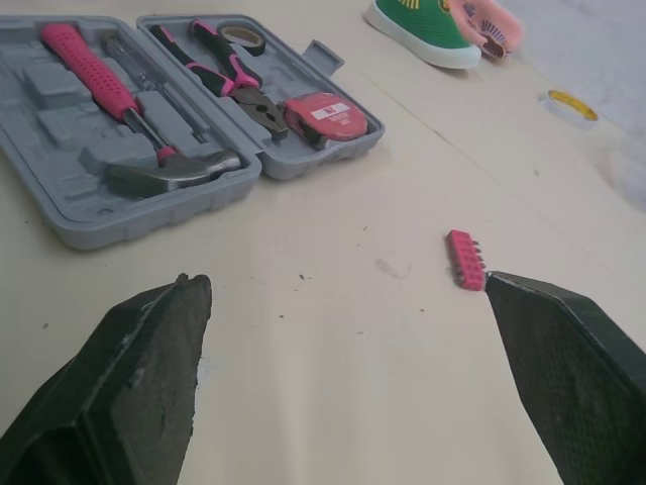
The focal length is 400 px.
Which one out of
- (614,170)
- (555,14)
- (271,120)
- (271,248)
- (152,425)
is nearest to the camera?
(152,425)

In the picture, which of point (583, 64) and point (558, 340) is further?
point (583, 64)

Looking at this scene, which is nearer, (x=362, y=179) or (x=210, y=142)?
(x=210, y=142)

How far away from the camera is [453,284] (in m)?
0.256

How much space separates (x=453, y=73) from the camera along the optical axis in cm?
50.7

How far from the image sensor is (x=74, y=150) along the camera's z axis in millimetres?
214

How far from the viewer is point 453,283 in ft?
0.844

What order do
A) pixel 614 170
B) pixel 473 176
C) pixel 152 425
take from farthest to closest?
pixel 614 170 → pixel 473 176 → pixel 152 425

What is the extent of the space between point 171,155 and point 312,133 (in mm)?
107

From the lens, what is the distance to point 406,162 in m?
0.335

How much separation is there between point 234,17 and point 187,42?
2.95 inches

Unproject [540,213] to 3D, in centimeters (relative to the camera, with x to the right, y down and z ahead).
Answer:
(18.9, -2.8, 34.4)

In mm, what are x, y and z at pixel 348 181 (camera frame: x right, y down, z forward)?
(18, -47, 294)

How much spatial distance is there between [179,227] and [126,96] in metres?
0.097

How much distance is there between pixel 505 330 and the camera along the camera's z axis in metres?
0.091

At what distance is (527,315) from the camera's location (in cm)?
8.1

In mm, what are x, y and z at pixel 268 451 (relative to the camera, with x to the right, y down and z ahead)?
(-22, 83, 160)

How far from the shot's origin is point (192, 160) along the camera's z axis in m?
0.229

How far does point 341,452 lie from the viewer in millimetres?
169

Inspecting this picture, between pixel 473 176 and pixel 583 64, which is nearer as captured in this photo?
pixel 473 176

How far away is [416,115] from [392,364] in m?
0.276

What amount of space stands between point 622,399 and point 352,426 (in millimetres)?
138

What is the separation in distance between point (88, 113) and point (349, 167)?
0.177m
